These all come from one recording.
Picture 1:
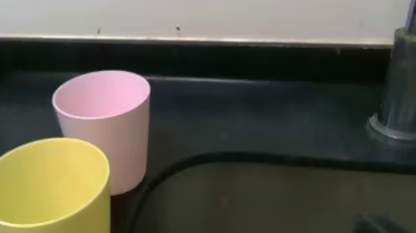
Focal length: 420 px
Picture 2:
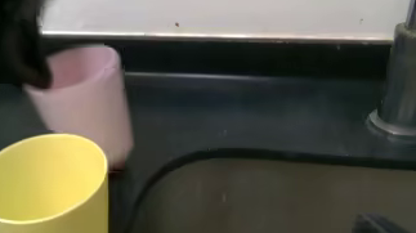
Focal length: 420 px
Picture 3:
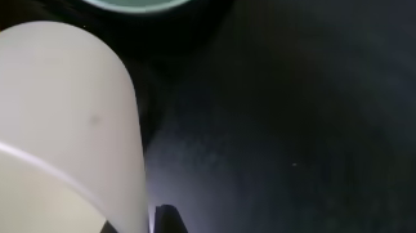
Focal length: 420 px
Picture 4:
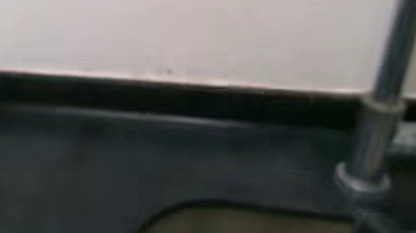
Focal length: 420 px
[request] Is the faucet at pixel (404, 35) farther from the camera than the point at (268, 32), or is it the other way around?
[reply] The point at (268, 32).
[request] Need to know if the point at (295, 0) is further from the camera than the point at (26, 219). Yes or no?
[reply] Yes.
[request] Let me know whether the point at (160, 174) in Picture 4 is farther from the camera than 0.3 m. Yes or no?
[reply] Yes.
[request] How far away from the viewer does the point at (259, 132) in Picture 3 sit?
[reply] Roughly 0.229 m.
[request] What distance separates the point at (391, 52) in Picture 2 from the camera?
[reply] Roughly 0.384 m.
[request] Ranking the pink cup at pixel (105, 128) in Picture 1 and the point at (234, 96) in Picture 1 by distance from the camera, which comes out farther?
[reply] The point at (234, 96) in Picture 1.
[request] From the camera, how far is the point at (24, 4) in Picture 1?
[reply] Roughly 0.490 m.
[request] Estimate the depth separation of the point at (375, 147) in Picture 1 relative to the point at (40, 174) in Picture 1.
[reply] Roughly 0.136 m.
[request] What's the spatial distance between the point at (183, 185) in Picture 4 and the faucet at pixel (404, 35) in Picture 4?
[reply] Roughly 0.244 m.
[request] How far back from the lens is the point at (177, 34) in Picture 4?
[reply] Roughly 0.493 m.
